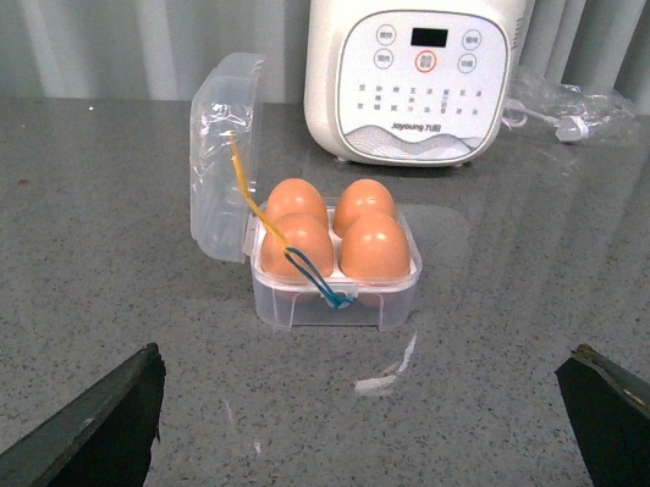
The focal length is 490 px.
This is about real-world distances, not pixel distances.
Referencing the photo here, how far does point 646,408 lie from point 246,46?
69.9 cm

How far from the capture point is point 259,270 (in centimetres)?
27.4

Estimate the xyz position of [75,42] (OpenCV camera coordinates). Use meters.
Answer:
(-0.344, -0.277, 0.671)

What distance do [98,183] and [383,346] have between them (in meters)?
0.321

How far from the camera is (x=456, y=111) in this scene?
0.454 metres

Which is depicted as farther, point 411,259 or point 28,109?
point 28,109

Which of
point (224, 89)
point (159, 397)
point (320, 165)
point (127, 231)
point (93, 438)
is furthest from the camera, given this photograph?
point (320, 165)

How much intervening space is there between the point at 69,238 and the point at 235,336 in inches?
6.91

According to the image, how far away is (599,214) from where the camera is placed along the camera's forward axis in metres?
0.451

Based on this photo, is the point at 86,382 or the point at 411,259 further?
the point at 411,259

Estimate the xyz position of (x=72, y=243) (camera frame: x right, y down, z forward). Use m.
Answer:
(-0.188, 0.000, 0.359)

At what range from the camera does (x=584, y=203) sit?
47.0 cm

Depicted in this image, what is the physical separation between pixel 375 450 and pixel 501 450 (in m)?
0.059

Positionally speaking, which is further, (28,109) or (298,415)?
(28,109)

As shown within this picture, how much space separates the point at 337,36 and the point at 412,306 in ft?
0.854

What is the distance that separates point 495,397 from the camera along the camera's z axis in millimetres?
251

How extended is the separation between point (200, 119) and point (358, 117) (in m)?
0.254

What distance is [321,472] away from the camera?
8.20 inches

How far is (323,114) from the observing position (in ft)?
1.580

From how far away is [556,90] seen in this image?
2.126 ft

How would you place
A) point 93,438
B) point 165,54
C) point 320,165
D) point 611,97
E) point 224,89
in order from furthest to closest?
point 165,54, point 611,97, point 320,165, point 224,89, point 93,438

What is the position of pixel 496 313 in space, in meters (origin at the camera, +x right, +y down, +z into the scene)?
(0.111, 0.045, 0.314)

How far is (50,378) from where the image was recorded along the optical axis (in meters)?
0.245
